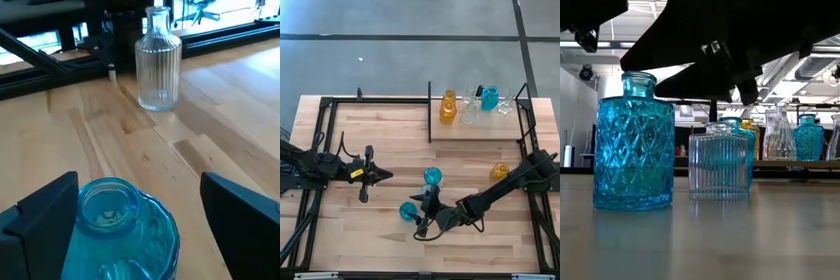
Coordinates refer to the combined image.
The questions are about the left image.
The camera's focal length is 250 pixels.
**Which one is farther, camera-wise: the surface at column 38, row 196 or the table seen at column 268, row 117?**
The table seen at column 268, row 117

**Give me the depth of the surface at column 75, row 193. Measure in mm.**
96mm

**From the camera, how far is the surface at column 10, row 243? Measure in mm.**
50mm

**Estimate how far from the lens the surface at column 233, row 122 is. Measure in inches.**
13.1in

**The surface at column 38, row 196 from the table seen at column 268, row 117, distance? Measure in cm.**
33.1cm

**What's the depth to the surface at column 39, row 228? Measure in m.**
0.063m

